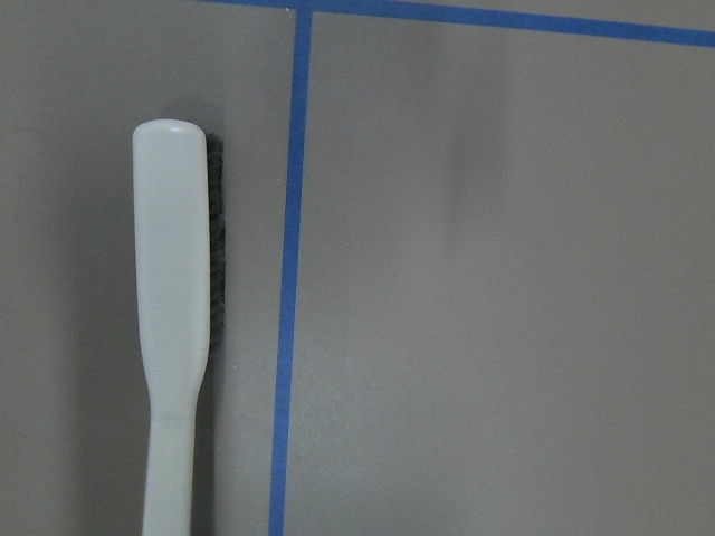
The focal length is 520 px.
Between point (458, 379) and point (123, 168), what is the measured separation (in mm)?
252

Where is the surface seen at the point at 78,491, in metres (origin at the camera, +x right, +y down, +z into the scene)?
(-0.184, 0.148, 0.337)

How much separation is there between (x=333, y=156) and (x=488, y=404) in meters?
0.193

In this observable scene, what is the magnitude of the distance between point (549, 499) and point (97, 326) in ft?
1.056

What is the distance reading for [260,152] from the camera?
1.056 feet

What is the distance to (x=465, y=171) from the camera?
1.080 feet

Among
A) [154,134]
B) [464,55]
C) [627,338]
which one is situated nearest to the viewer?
[154,134]

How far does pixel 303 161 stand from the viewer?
32.4cm

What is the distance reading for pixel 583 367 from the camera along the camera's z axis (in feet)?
1.137

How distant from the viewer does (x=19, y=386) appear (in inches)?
12.95

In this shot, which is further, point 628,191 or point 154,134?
point 628,191

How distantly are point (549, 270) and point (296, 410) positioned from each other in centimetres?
18.9

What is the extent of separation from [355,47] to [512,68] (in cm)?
9.9

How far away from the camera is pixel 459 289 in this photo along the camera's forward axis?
33.7cm

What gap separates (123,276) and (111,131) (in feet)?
0.294

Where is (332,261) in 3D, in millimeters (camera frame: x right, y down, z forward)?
(-17, -3, 331)

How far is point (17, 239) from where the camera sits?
1.049ft

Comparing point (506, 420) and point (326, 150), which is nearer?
point (326, 150)

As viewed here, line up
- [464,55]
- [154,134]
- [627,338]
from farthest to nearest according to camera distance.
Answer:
1. [627,338]
2. [464,55]
3. [154,134]

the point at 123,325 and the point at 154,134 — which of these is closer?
the point at 154,134

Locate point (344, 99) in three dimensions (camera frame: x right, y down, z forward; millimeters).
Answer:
(-9, -103, 321)

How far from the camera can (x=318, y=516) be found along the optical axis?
1.142 feet

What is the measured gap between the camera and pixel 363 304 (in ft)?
1.099
